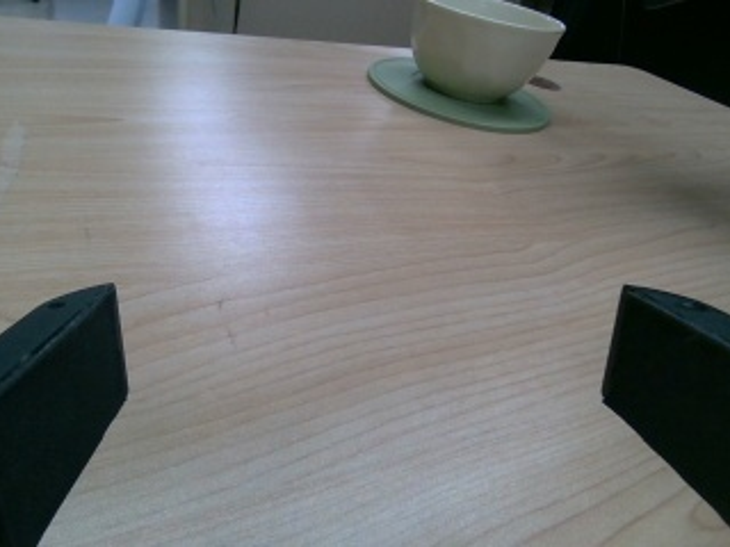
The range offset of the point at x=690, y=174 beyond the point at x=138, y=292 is 22.9 cm.
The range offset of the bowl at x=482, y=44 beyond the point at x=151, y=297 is 19.4 cm.
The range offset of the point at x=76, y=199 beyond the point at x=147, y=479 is 8.2 cm.
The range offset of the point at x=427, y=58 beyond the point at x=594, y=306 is 16.4 cm.
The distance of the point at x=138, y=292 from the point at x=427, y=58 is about 31.4 cm.
